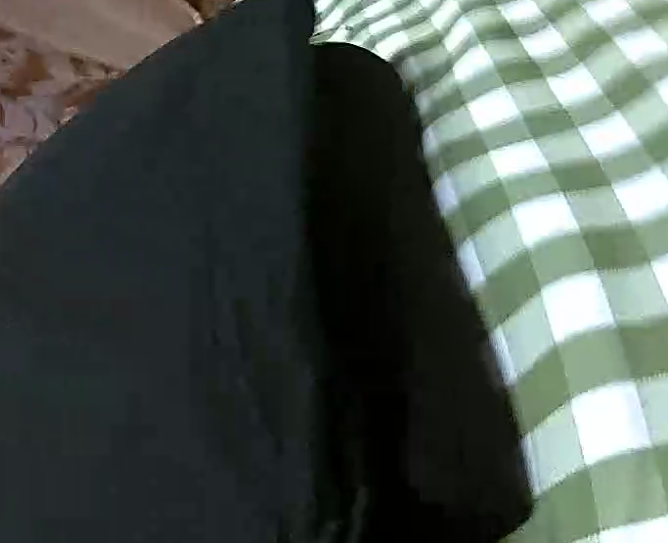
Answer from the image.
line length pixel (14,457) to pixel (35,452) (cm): 2
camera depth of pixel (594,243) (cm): 14
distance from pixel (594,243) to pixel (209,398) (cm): 11
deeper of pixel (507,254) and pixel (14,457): pixel (14,457)
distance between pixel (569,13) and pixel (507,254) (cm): 11
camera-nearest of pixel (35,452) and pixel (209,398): pixel (209,398)
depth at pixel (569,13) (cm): 20
